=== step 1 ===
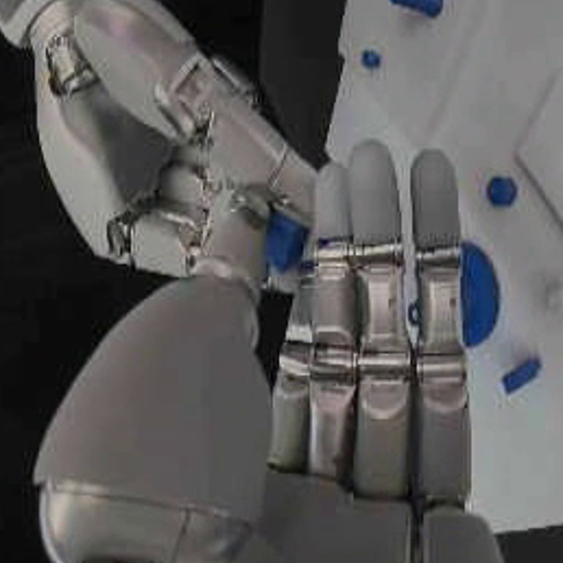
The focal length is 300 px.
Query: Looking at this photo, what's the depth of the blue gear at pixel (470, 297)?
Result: 0.169 m
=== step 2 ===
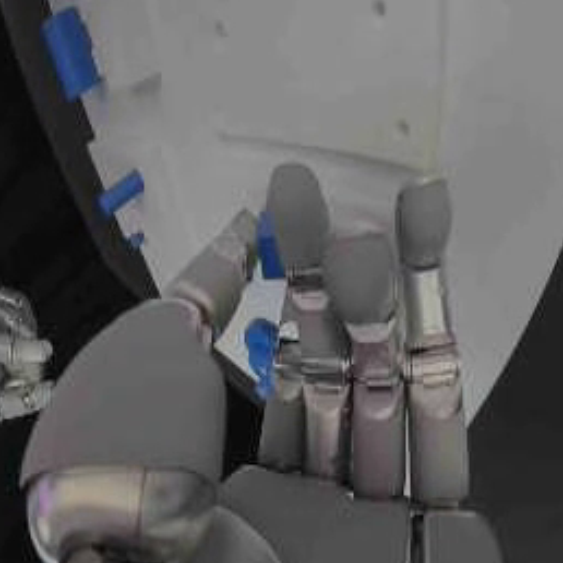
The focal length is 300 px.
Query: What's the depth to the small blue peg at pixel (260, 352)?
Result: 0.222 m
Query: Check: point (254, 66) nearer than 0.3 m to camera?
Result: yes
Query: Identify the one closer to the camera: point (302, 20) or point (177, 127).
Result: point (302, 20)
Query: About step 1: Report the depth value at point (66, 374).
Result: 0.561 m
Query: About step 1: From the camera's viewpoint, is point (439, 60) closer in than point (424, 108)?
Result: yes
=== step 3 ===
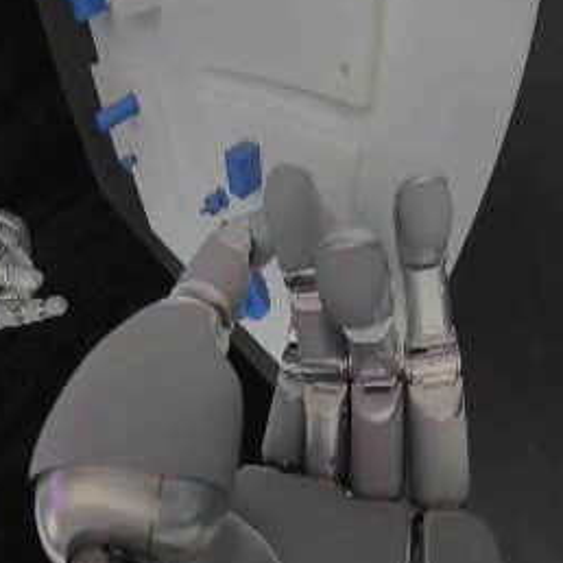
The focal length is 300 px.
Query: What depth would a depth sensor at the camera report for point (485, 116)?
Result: 0.079 m
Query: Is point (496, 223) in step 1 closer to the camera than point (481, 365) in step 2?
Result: no
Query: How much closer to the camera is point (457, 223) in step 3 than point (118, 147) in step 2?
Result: 0.115 m
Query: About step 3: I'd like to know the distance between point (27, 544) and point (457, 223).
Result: 0.947 m
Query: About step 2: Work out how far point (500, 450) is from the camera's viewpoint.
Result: 0.149 m
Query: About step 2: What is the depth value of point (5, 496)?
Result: 0.565 m
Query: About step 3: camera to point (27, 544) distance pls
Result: 0.452 m
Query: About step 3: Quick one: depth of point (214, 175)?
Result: 0.214 m
